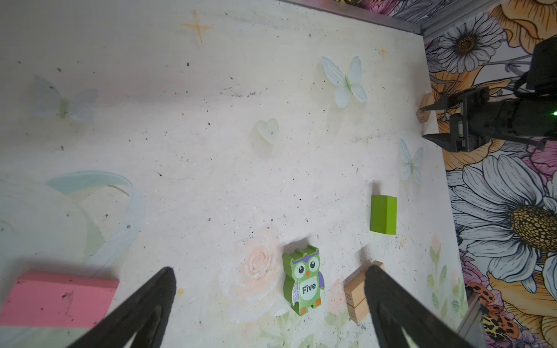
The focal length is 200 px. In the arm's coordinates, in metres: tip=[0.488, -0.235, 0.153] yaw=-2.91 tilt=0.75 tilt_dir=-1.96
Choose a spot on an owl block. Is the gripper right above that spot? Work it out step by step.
Owl block: at (304, 283)
Spot straight below the gripper: (209, 232)
Offset right in the picture ≈ 0.118 m
Offset up in the picture ≈ -0.068 m
Picture right, in the arm's axes = (cos(yaw), sin(yaw)) = (cos(-2.91), sin(-2.91)) = (-0.973, -0.230)
Picture up, in the arm's axes = (-sin(yaw), cos(yaw)) = (0.230, -0.973)
Move = offset right · picture right + offset up · picture up = 0.118 · (-0.973, -0.230) + (-0.068) · (0.230, -0.973) = (-0.130, 0.039) m
Target = tip + move = (0.488, -0.235) + (-0.130, 0.039) = (0.358, -0.196) m
Distance to move = √((-0.130)² + 0.039²) = 0.136 m
Lined up (within 0.02 m)? 0.136 ≥ 0.02, so no
